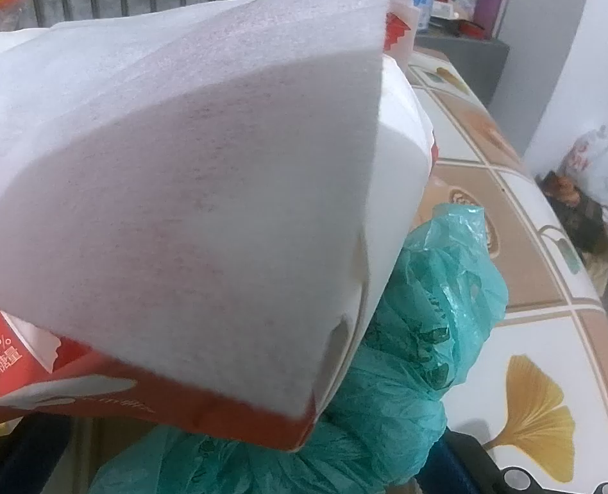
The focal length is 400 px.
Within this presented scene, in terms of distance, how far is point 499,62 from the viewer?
37.28 inches

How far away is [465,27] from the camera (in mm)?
834

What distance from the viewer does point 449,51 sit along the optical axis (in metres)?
0.827

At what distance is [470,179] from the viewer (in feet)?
0.721

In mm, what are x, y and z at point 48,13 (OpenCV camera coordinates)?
(-1213, -1257, 1460)

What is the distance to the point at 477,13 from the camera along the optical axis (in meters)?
0.863

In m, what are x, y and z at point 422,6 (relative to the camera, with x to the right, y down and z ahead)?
(0.261, -0.496, 0.685)

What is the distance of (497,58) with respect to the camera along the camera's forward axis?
929 mm

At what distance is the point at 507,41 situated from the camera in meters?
0.976

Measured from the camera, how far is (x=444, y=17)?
2.733ft

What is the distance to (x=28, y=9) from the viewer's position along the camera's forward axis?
1.386m
